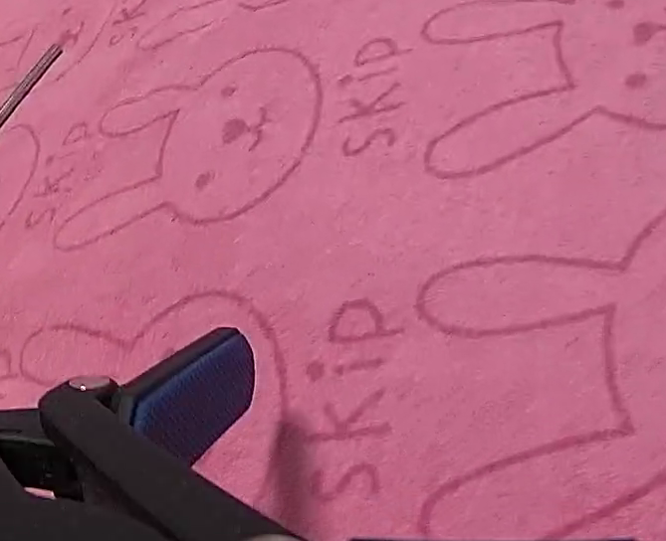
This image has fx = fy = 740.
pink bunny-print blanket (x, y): (492,73)
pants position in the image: no pants in view
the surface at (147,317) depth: 21 cm
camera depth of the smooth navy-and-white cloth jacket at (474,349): not in this picture
